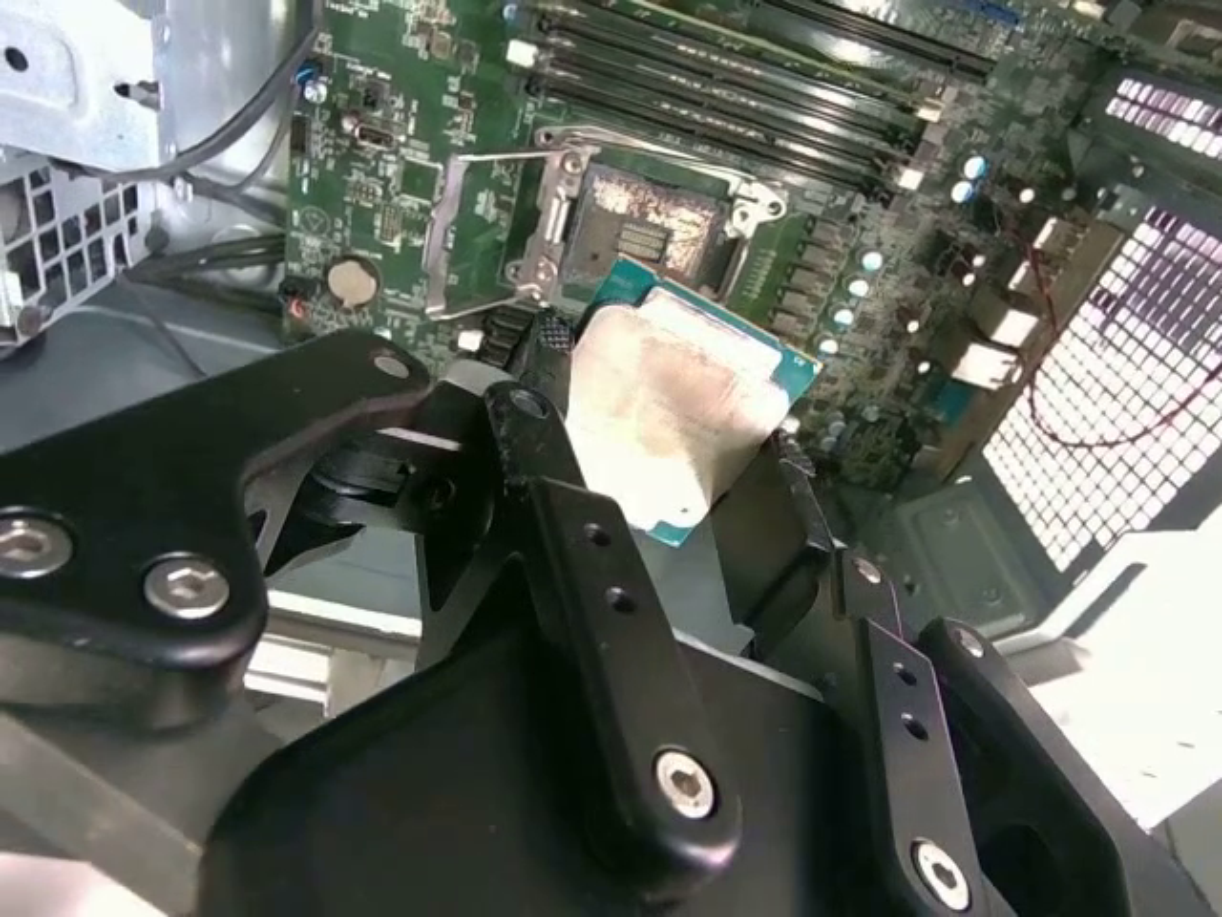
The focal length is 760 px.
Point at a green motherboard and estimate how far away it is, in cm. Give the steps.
Location: (881, 138)
Edges: (319, 71), (1006, 257)
Apparent size = sqrt((1006 - 319)**2 + (257 - 71)**2) = 712 px
True size ~ 27.9 cm
Distance from the camera = focal length * true size / apparent size = 760 * 27.9 / 712 = 29.8 cm
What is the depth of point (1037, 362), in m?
0.30
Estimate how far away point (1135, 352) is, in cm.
25.5
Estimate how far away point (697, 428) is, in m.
0.15
